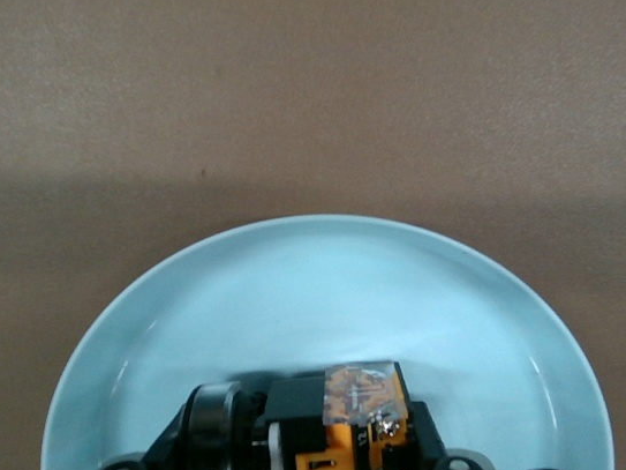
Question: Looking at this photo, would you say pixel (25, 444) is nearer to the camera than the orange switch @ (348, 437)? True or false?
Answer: False

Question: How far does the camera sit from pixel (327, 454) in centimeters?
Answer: 12.1

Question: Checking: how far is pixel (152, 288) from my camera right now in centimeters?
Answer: 13.8

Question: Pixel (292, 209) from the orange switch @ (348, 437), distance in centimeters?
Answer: 7.2

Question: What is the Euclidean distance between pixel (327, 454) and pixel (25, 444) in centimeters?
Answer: 12.0

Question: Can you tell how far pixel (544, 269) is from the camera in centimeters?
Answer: 14.9

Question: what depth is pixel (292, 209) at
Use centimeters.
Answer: 15.0

